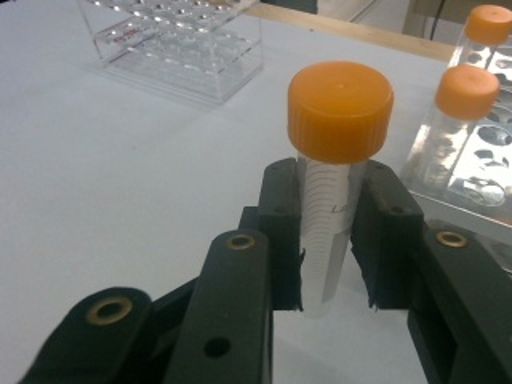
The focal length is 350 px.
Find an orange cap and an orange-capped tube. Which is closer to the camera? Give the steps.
Orange cap: pixel (466, 93), depth ≈ 12.3 cm
Orange-capped tube: pixel (490, 21), depth ≈ 16.5 cm
Comparison: 12.3 < 16.5
Closer to the camera: orange cap
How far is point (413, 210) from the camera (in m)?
0.08
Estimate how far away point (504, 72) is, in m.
0.24
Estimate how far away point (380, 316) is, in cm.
19.5
